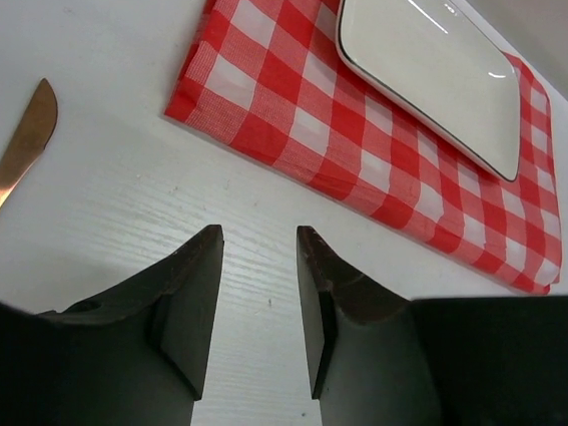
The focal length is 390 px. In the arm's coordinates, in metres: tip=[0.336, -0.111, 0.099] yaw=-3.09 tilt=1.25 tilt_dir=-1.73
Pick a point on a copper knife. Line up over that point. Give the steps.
Copper knife: at (17, 159)
Going straight down, the gripper lands at: (182, 260)
Gap right in the picture: about -0.087 m
Gap up in the picture: about 0.043 m
Picture right, in the arm's axes = (cos(yaw), sin(yaw)) = (cos(-3.09), sin(-3.09)) = (-0.999, -0.052)
Picture up, in the arm's axes = (-sin(yaw), cos(yaw)) = (0.052, -0.999)
Move = gap right * picture right + gap up * picture up = -0.087 * (-0.999, -0.052) + 0.043 * (0.052, -0.999) = (0.089, -0.038) m
Target = tip + move = (0.336, -0.111) + (0.089, -0.038) = (0.425, -0.149) m
Distance to move = sqrt(0.089^2 + (-0.038)^2) = 0.097 m
Lined up already (within 0.02 m)? 0.097 >= 0.02, so no
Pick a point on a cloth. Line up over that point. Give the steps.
Cloth: at (288, 95)
Going straight down, the gripper lands at: (182, 260)
Gap right in the picture: about 0.060 m
Gap up in the picture: about 0.114 m
Picture right, in the arm's axes = (cos(yaw), sin(yaw)) = (cos(-3.09), sin(-3.09)) = (-0.999, -0.052)
Picture up, in the arm's axes = (-sin(yaw), cos(yaw)) = (0.052, -0.999)
Move = gap right * picture right + gap up * picture up = 0.060 * (-0.999, -0.052) + 0.114 * (0.052, -0.999) = (-0.054, -0.117) m
Target = tip + move = (0.336, -0.111) + (-0.054, -0.117) = (0.282, -0.228) m
Distance to move = sqrt((-0.054)^2 + (-0.117)^2) = 0.129 m
Lined up already (within 0.02 m)? 0.129 >= 0.02, so no
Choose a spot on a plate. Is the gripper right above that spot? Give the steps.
Plate: at (428, 45)
Going straight down, the gripper lands at: (182, 260)
Gap right in the picture: about 0.236 m
Gap up in the picture: about 0.230 m
Picture right, in the arm's axes = (cos(yaw), sin(yaw)) = (cos(-3.09), sin(-3.09)) = (-0.999, -0.052)
Picture up, in the arm's axes = (-sin(yaw), cos(yaw)) = (0.052, -0.999)
Move = gap right * picture right + gap up * picture up = 0.236 * (-0.999, -0.052) + 0.230 * (0.052, -0.999) = (-0.224, -0.242) m
Target = tip + move = (0.336, -0.111) + (-0.224, -0.242) = (0.112, -0.353) m
Distance to move = sqrt((-0.224)^2 + (-0.242)^2) = 0.330 m
Lined up (within 0.02 m)? 0.330 >= 0.02, so no
